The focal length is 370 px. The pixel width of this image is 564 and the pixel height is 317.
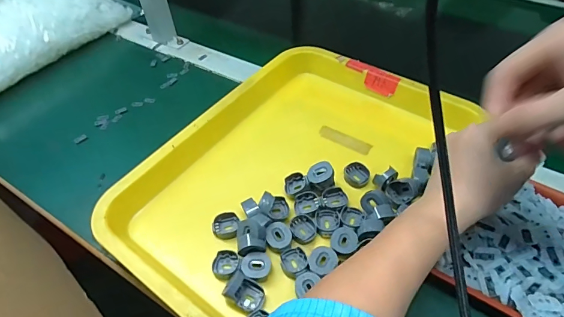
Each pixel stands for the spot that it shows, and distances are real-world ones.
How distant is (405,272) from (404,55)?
81.7 cm

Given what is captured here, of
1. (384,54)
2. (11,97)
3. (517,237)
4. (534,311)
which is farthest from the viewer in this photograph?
(384,54)

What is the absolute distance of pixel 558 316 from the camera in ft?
0.975

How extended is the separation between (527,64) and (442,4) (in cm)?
69.3

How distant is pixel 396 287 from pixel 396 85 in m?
0.310

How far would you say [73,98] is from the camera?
1.854 ft

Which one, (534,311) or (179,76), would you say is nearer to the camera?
(534,311)

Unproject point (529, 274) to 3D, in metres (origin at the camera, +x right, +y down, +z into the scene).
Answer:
(0.209, 0.098, 0.315)

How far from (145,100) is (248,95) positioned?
6.57 inches

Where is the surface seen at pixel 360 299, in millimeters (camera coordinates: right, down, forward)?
(52, 94, 247)

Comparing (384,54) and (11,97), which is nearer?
(11,97)

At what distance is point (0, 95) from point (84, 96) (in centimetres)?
12.8

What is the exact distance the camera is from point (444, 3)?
2.691 feet

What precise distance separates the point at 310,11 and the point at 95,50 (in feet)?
1.869

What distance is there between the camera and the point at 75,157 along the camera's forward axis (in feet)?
1.545

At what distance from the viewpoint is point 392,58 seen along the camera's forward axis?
38.68 inches

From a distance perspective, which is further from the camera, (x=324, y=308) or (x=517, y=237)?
(x=517, y=237)

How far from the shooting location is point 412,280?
0.263 metres

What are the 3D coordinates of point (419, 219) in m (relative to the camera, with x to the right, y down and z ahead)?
(0.105, 0.046, 0.283)

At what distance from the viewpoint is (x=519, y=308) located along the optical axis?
1.006 ft

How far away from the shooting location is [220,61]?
1.967ft

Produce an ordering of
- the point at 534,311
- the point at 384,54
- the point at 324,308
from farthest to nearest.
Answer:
the point at 384,54, the point at 534,311, the point at 324,308

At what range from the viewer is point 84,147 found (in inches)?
19.01
